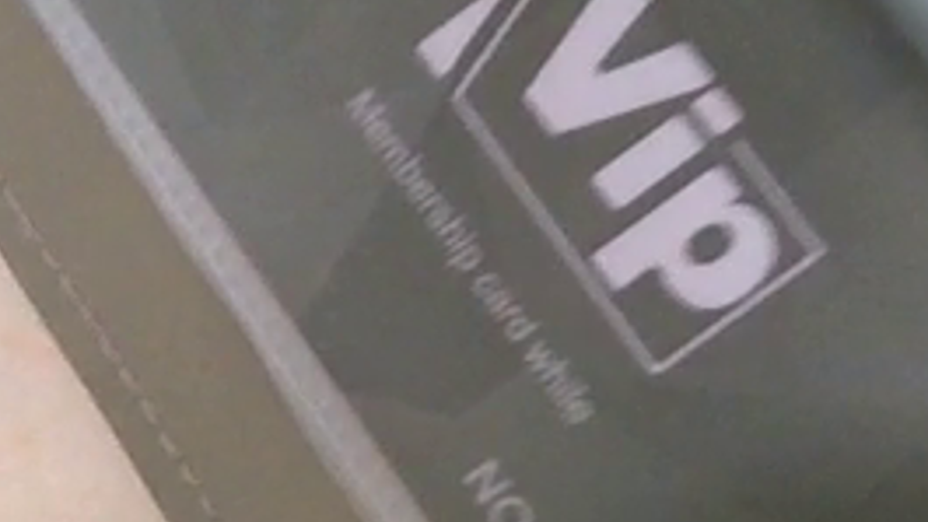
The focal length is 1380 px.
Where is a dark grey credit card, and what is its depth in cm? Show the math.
Location: (751, 418)
Edge pixels: (305, 422), (874, 1)
Span in the image = √((874 − 305)² + (422 − 1)²) = 708 px
Actual span ≈ 5.4 cm
Depth = focal length × actual span ÷ span in the image = 1380 × 5.4 ÷ 708 = 10.5 cm
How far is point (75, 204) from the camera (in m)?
0.114
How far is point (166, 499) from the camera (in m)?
0.115
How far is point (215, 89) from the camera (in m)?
0.108
